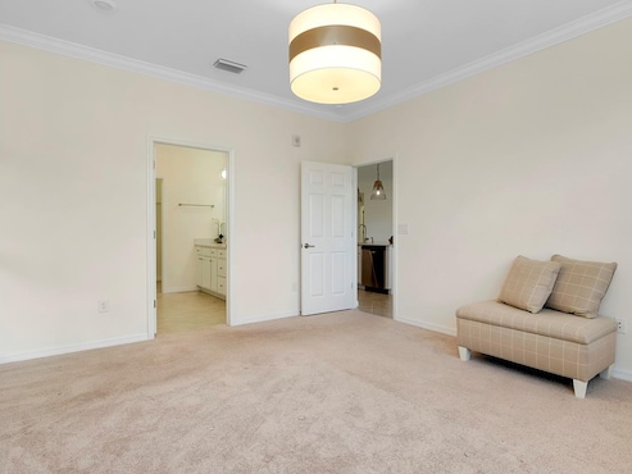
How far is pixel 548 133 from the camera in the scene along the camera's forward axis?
3115 millimetres

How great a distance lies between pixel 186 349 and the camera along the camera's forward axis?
11.4 feet

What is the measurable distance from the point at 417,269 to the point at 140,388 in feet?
9.78

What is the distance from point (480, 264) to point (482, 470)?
2292 mm

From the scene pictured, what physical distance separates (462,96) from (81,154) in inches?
146

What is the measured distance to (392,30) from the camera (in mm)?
3073

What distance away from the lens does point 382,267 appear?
656 centimetres

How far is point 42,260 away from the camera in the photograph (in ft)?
10.9

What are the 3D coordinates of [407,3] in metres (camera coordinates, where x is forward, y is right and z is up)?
(2.72, 0.67, 1.70)

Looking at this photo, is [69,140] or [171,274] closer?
[69,140]

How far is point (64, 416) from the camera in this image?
2220mm

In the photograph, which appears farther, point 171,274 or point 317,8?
point 171,274

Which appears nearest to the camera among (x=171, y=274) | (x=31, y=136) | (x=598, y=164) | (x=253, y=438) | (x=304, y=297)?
(x=253, y=438)

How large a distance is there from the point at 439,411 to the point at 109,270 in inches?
124

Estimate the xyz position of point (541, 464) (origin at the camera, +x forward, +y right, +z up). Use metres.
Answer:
(1.67, 1.05, -1.06)

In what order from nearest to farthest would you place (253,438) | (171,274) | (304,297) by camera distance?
(253,438) < (304,297) < (171,274)

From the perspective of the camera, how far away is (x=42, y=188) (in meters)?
3.34

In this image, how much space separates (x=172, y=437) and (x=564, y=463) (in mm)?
1929

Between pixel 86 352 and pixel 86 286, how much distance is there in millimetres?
595

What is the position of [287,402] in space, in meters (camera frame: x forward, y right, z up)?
(2.35, -0.17, -1.05)

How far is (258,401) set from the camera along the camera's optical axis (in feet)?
7.79

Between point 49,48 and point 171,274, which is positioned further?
point 171,274

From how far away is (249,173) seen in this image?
4.51m
